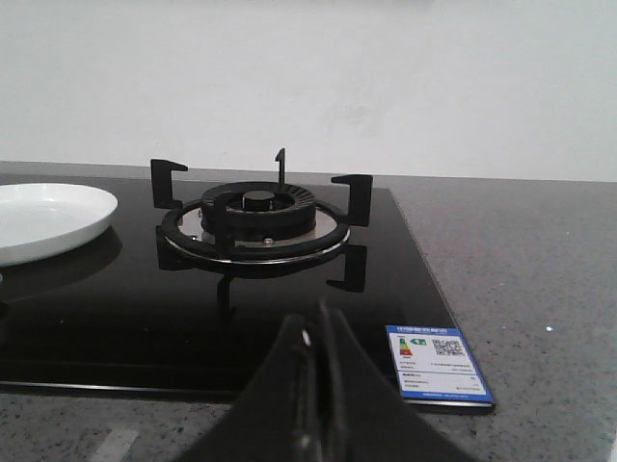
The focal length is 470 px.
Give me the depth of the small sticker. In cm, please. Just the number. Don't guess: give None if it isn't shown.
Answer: 26.6
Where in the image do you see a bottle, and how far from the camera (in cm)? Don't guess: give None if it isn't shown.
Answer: None
